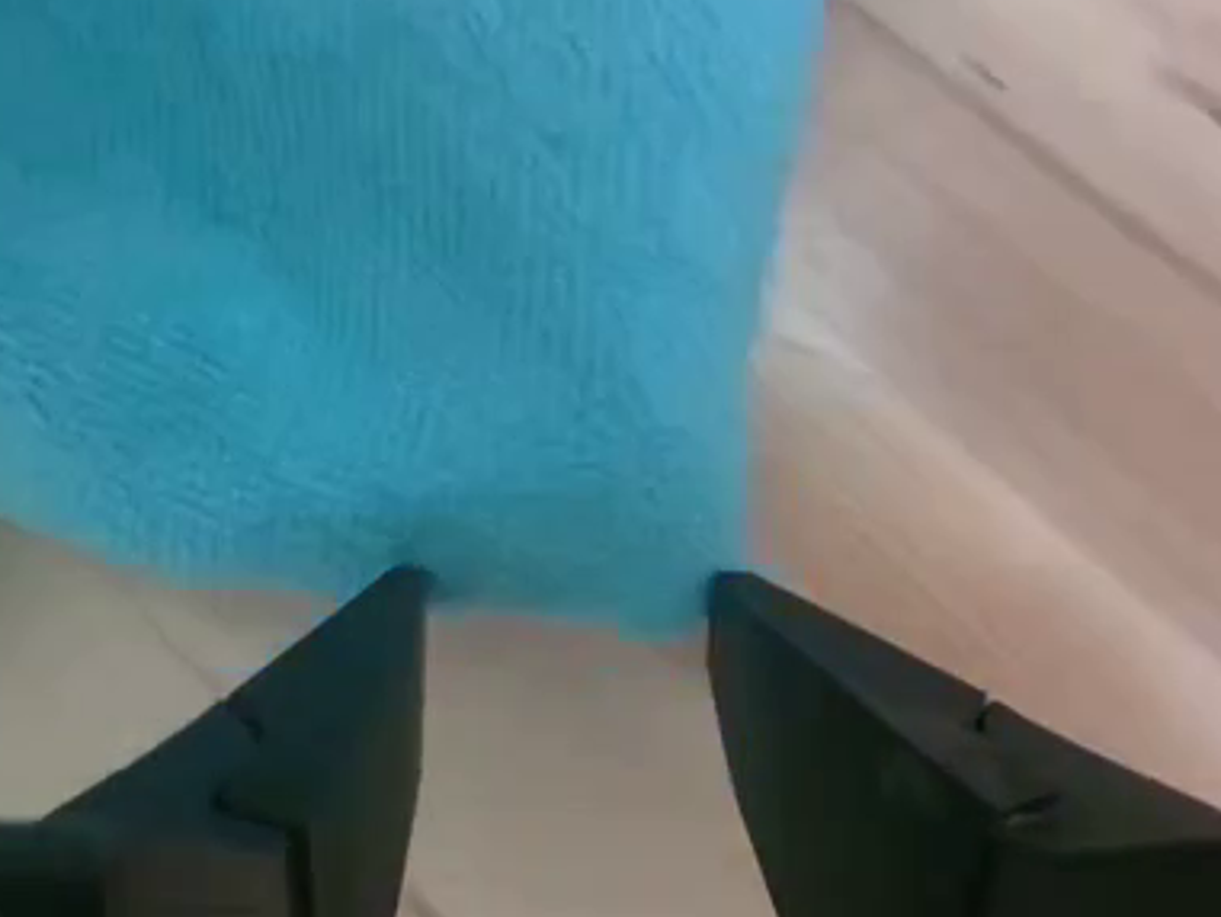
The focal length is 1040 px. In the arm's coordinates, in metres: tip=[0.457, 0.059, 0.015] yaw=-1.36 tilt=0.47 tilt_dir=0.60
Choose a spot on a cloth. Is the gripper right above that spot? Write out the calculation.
Cloth: at (177, 181)
Where the gripper would land: (575, 595)
Error right in the picture ≈ -0.044 m
Error up in the picture ≈ 0.047 m
Picture right, in the arm's axes = (cos(yaw), sin(yaw)) = (cos(-1.36), sin(-1.36)) = (0.209, -0.978)
Picture up, in the arm's axes = (-sin(yaw), cos(yaw)) = (0.978, 0.209)
Move = error right × picture right + error up × picture up = -0.044 × (0.209, -0.978) + 0.047 × (0.978, 0.209) = (0.037, 0.053) m
New position = tip + move = (0.457, 0.059) + (0.037, 0.053) = (0.494, 0.112) m
Length of the move = √(0.037² + 0.053²) = 0.065 m
Lined up (within 0.02 m)? 0.065 ≥ 0.02, so no
